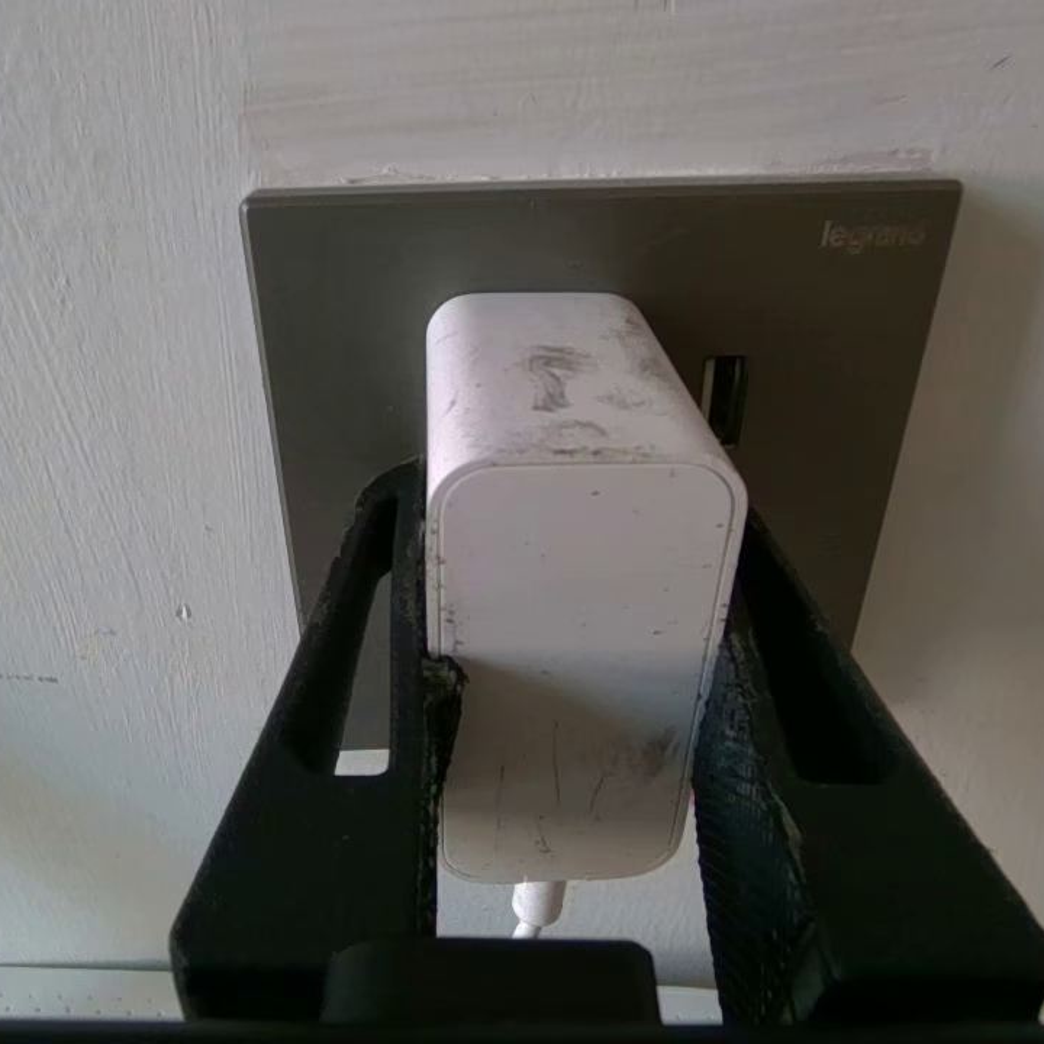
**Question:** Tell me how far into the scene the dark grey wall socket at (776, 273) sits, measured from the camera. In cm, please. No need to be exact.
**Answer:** 12

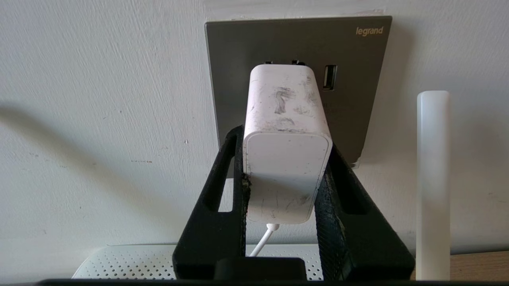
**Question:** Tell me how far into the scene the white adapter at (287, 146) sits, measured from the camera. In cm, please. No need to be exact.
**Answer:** 9

